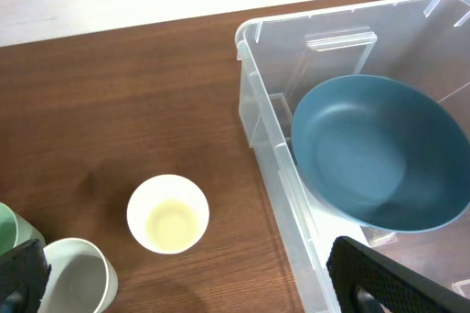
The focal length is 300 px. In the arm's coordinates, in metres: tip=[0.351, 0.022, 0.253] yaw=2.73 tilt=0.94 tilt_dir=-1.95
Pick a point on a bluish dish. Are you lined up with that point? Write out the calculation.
Bluish dish: pixel (384, 152)
Going straight down, the gripper lands at: (198, 291)
Error right in the picture ≈ 0.247 m
Error up in the picture ≈ 0.168 m
Picture right, in the arm's axes = (cos(yaw), sin(yaw)) = (cos(2.73), sin(2.73)) = (-0.916, 0.400)
Picture up, in the arm's axes = (-sin(yaw), cos(yaw)) = (-0.400, -0.916)
Move = error right × picture right + error up × picture up = 0.247 × (-0.916, 0.400) + 0.168 × (-0.400, -0.916) = (-0.293, -0.055) m
Target = tip + move = (0.351, 0.022) + (-0.293, -0.055) = (0.058, -0.033) m
Distance to move = √((-0.293)² + (-0.055)²) = 0.298 m
Lined up (within 0.02 m)? 0.298 ≥ 0.02, so no
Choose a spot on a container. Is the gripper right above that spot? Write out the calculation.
Container: pixel (406, 38)
Going straight down, the gripper lands at: (198, 291)
Error right in the picture ≈ 0.271 m
Error up in the picture ≈ 0.294 m
Picture right, in the arm's axes = (cos(yaw), sin(yaw)) = (cos(2.73), sin(2.73)) = (-0.916, 0.400)
Picture up, in the arm's axes = (-sin(yaw), cos(yaw)) = (-0.400, -0.916)
Move = error right × picture right + error up × picture up = 0.271 × (-0.916, 0.400) + 0.294 × (-0.400, -0.916) = (-0.366, -0.161) m
Target = tip + move = (0.351, 0.022) + (-0.366, -0.161) = (-0.015, -0.139) m
Distance to move = √((-0.366)² + (-0.161)²) = 0.400 m
Lined up (within 0.02 m)? 0.400 ≥ 0.02, so no
